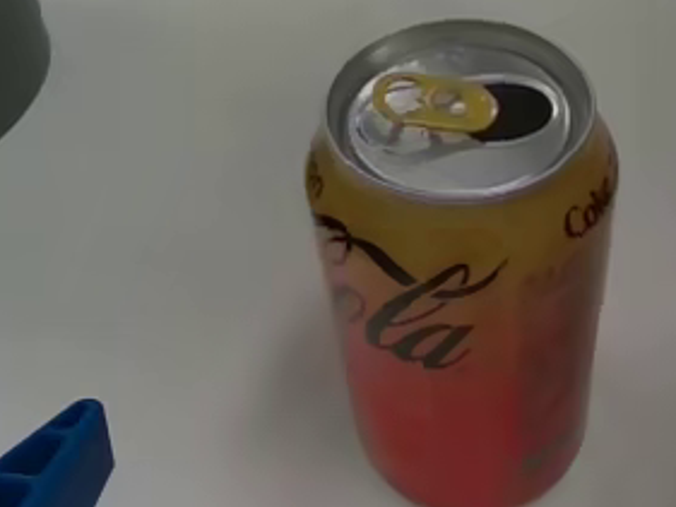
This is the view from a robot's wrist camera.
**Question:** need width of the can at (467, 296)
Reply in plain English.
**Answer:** Looks like 2.5 in.

